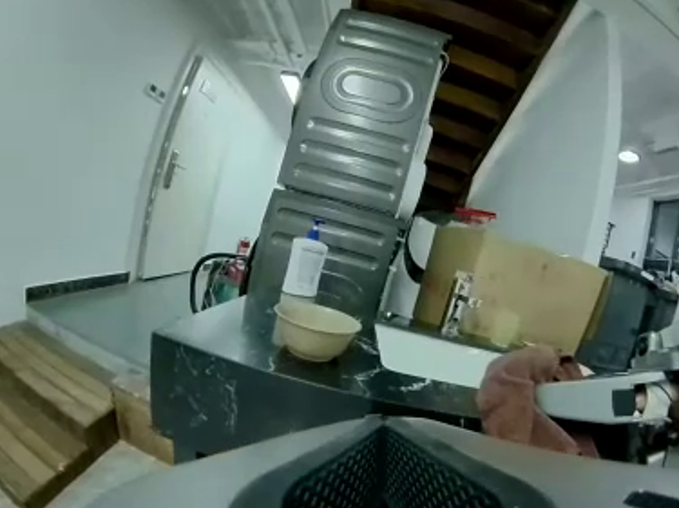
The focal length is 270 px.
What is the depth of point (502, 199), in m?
1.95
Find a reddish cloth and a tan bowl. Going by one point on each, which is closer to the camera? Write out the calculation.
Reddish cloth: at (507, 396), depth: about 19.8 cm
Tan bowl: at (314, 331), depth: about 31.3 cm
Depths: 19.8 < 31.3
Closer to the camera: reddish cloth
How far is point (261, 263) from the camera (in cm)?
100.3
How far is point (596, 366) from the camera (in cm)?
119.9
